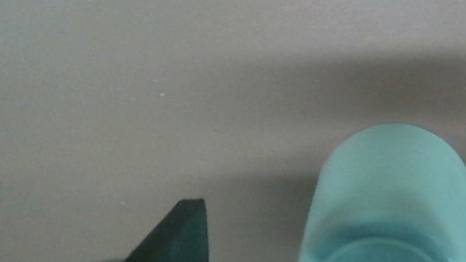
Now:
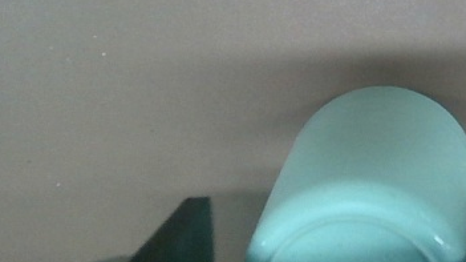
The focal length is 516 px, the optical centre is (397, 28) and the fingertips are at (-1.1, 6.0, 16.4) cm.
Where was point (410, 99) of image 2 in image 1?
[420, 136]
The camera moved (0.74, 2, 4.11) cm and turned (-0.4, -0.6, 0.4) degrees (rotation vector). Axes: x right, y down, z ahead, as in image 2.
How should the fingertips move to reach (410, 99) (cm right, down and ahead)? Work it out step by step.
Same point in image 1: (420, 136)
Lens distortion: small
Corrected for the turn = (420, 136) rotated by (0.4, 0.6, -0.4) degrees = (426, 132)
Parallax in y = 132 - 99 = 33 px
Pixels from centre = 132 - 28 = 104 px
Depth = (focal length · move down - pixels from centre · move ahead) / parallax = (516 · 2 - 104 · 4.11) / 33 = (1032 - 427.44) / 33 = 604.56 / 33 = 18.3 cm
Right of the camera = (x - centre x) · depth / focal length = (410 - 397) · 18.3 / 516 = 0.5 cm
Down from the camera = (y - centre y) · depth / focal length = (99 - 28) · 18.3 / 516 = 2.5 cm
Offset = (right, down, depth) - fingertips = (0.5, 2.5, 18.3) - (-1.1, 6.0, 16.4) = (1.6, -3.5, 1.9) cm
If I closed now, would that point be between the fingertips? no
